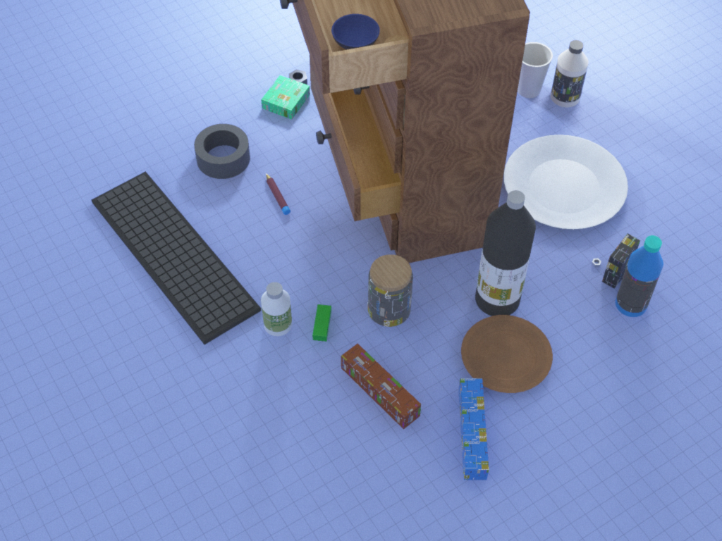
Measured point to point, the marker near [278, 195] and the point at [147, 511] are 0.72 m apart.
Seen from the camera, of the bottle near [505, 256] and the marker near [278, 195] the further one is the marker.
The distance from the camera to the point at [582, 249] is 2.25 m.
The range from the camera to the nut near [299, 75] is 2.52 m.
